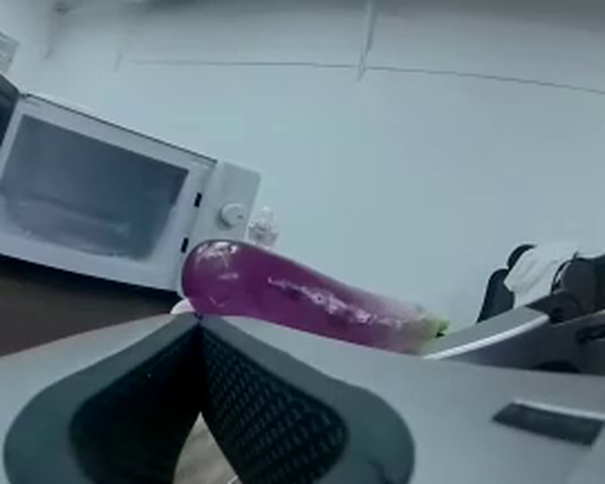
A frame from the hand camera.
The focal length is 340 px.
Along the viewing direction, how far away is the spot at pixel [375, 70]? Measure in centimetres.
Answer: 221.7
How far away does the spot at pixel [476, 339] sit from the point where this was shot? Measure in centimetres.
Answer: 17.4
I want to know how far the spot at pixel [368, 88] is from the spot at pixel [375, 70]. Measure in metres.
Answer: 0.150
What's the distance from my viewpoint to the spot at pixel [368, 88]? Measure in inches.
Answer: 87.5
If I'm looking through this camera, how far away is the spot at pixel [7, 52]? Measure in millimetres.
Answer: 2719
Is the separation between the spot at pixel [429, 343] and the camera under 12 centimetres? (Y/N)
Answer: N
